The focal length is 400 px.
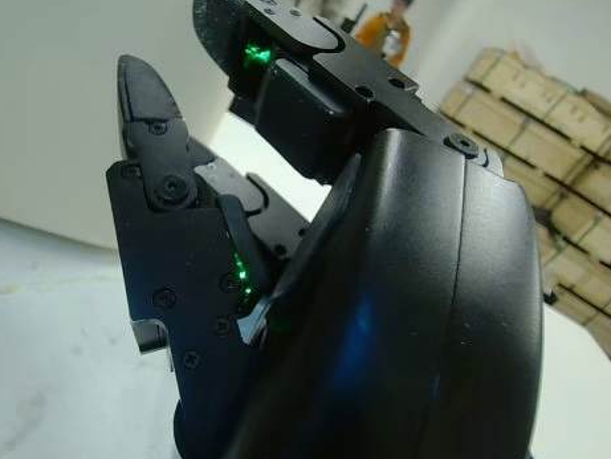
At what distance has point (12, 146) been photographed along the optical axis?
7.06 inches

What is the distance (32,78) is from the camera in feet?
0.55

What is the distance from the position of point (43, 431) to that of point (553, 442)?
0.39 metres

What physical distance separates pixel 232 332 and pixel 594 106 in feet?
13.03

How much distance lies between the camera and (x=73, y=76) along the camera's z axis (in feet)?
0.56

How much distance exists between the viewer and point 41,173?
19.0 centimetres

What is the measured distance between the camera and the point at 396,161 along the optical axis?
0.07 metres

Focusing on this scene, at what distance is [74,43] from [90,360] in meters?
0.14

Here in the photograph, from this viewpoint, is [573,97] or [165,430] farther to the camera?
[573,97]

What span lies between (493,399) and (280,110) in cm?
6.5

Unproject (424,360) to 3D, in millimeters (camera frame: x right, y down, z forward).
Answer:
(14, 16, 51)

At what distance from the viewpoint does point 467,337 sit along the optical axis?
5.4 centimetres

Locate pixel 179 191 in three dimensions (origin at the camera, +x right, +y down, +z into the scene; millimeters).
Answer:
(-26, -8, 80)

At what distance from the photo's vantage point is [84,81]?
173 millimetres

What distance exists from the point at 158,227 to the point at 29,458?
0.12m

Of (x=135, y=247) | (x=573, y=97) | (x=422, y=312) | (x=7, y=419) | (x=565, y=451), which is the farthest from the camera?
(x=573, y=97)

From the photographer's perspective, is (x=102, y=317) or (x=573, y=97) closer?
(x=102, y=317)

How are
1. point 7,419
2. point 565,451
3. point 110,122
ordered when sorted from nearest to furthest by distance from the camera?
1. point 7,419
2. point 110,122
3. point 565,451

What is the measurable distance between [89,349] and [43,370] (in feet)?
0.07

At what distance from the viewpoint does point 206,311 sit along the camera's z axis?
2.79 inches

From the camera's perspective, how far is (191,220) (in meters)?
0.08

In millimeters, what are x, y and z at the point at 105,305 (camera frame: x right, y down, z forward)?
(-105, 40, 199)

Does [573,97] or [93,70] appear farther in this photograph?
[573,97]
